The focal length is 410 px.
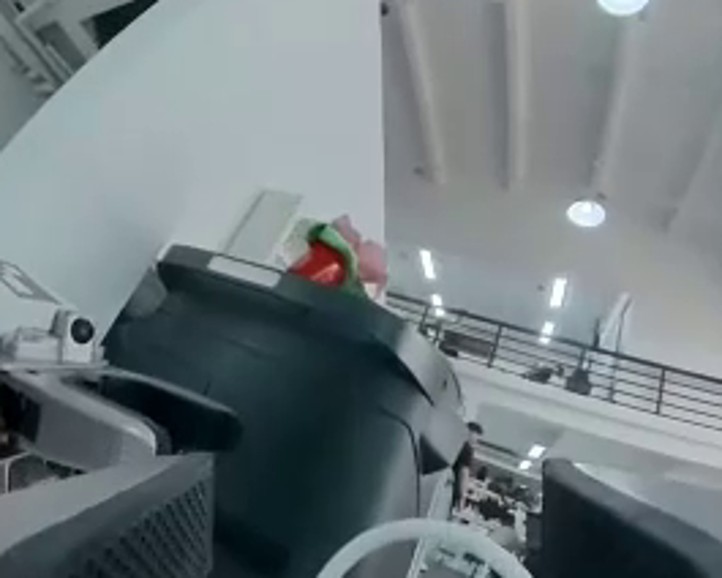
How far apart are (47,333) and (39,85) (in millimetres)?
4268

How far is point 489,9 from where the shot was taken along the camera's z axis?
14.959 feet

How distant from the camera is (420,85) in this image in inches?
229.70

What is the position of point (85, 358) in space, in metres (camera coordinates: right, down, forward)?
(-0.178, 0.047, 0.239)

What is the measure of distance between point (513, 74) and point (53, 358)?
20.640ft

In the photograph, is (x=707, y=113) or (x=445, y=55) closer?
(x=707, y=113)

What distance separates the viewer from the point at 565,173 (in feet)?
20.53

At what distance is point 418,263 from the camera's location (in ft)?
28.96

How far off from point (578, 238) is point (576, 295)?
107.5 cm

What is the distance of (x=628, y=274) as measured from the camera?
644.0 cm

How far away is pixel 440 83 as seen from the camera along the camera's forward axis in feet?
19.25

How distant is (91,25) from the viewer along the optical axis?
2.21 metres

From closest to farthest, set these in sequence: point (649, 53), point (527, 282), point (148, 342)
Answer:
1. point (148, 342)
2. point (649, 53)
3. point (527, 282)

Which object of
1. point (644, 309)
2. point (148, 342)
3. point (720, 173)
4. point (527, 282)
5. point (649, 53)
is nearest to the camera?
point (148, 342)

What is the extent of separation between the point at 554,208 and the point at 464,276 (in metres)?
2.34

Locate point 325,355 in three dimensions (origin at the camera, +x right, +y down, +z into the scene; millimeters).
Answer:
(-46, 88, 537)

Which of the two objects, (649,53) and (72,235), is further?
(649,53)

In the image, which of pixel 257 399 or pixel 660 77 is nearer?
pixel 257 399

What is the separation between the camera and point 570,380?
250.53 inches

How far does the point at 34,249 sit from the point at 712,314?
25.879ft

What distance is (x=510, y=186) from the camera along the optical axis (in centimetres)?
706.5

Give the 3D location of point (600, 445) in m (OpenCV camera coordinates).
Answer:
(3.646, 2.435, 5.652)

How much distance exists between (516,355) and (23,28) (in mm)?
7603
